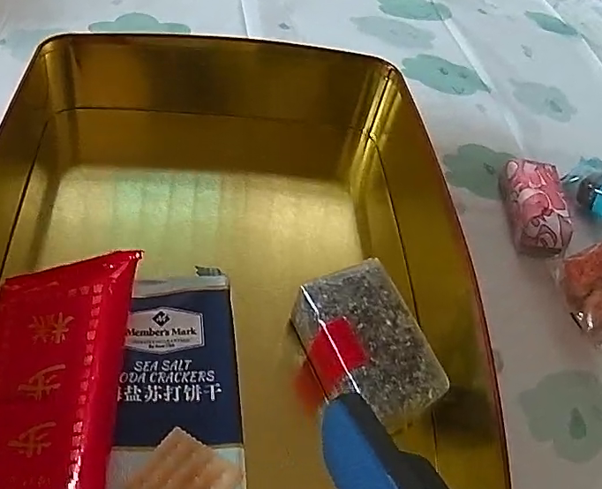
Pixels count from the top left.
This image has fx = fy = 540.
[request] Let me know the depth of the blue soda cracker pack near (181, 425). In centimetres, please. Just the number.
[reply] 16.7
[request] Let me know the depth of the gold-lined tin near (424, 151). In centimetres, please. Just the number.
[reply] 23.0
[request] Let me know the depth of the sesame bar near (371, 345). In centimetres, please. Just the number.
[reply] 18.9
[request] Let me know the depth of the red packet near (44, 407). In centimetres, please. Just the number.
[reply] 15.1
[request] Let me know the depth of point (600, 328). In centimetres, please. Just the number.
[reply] 24.8
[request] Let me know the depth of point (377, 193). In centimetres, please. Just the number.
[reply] 27.8
